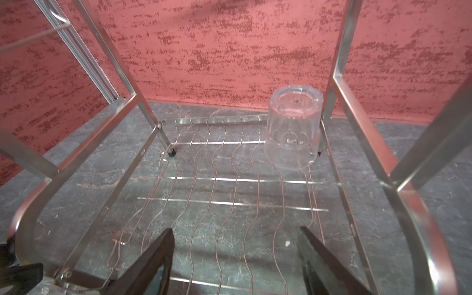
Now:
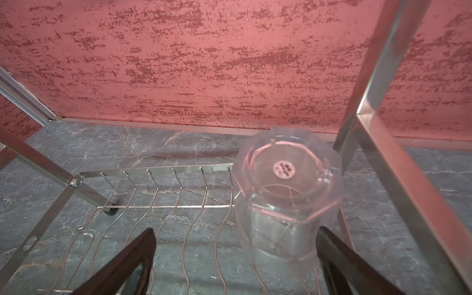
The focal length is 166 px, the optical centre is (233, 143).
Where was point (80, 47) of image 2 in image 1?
[160, 42]
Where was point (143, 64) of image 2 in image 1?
[203, 56]
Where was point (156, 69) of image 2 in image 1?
[211, 60]
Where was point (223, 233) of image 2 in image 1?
[256, 166]
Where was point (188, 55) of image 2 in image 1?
[237, 50]
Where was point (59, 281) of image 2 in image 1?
[148, 186]
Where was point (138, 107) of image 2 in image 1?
[188, 90]
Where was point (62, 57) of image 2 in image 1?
[144, 49]
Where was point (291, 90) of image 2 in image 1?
[308, 79]
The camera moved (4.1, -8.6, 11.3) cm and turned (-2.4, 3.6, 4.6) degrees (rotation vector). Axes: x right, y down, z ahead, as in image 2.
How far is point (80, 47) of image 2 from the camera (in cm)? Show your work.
Same point in image 1: (160, 42)
Lens distortion: small, but non-square pixels can throw off triangulation
Estimated depth ≈ 30.8 cm
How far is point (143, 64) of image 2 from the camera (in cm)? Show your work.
Same point in image 1: (203, 56)
Lens distortion: small, but non-square pixels can throw off triangulation
Estimated depth ≈ 30.0 cm
